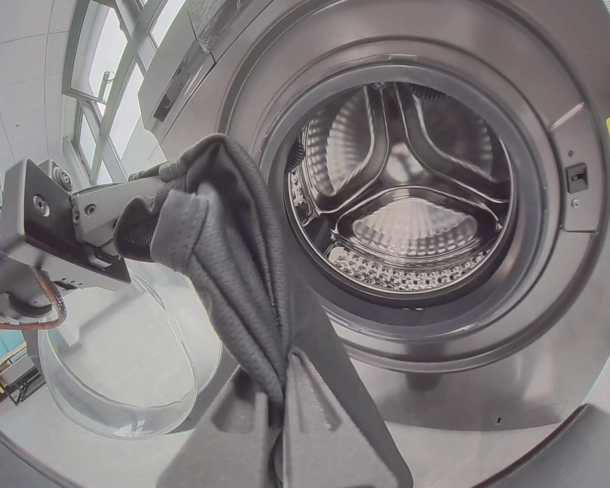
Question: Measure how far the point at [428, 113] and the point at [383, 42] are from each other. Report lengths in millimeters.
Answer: 295

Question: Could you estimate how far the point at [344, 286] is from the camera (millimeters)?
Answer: 370

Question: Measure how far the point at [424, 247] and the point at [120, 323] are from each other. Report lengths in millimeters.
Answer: 599

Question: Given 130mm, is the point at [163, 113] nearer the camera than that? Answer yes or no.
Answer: no

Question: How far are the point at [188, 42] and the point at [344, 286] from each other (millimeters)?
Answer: 414

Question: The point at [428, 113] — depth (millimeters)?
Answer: 369

